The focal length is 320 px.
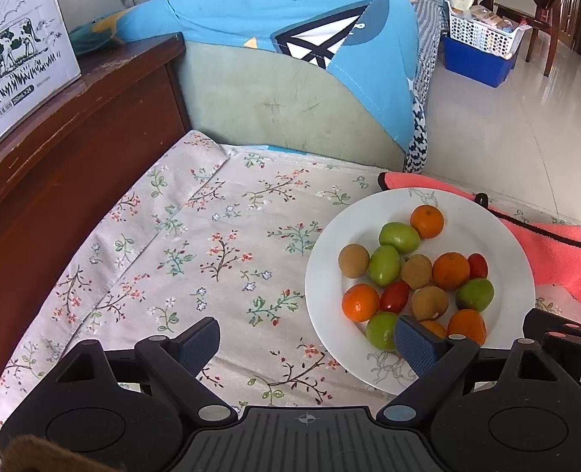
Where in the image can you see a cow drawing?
(11,50)

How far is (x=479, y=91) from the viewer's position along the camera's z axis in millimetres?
1265

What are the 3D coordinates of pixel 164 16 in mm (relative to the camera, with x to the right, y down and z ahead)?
(-179, -304, 335)

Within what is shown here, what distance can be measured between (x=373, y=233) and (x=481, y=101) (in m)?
1.362

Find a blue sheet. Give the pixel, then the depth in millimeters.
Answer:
(291, 29), 299 millimeters

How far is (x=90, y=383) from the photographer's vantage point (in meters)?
0.064

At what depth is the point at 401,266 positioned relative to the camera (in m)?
0.257

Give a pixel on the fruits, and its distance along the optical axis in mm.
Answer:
(418,274), 242 mm

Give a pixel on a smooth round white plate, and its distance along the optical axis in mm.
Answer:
(507, 249), 248 mm

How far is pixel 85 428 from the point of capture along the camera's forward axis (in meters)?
0.047

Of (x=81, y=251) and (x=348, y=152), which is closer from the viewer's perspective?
(x=81, y=251)

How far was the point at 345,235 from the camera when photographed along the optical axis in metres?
0.297

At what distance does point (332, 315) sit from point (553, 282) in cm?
22.0

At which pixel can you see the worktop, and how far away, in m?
(189, 249), 0.326 m

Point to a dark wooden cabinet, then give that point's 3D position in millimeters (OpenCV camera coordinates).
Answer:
[54, 156], at (-241, -82, 248)

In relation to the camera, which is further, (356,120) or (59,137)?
(356,120)

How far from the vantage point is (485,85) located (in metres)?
1.314

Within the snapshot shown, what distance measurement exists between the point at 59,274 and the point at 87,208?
82 mm

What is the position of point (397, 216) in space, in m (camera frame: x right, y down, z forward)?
(0.106, -0.020, 0.302)

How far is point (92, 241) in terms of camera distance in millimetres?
300

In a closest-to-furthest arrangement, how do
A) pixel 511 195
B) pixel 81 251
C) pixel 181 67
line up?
pixel 81 251 → pixel 181 67 → pixel 511 195

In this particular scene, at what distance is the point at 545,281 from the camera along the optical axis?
0.226m

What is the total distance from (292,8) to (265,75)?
99mm
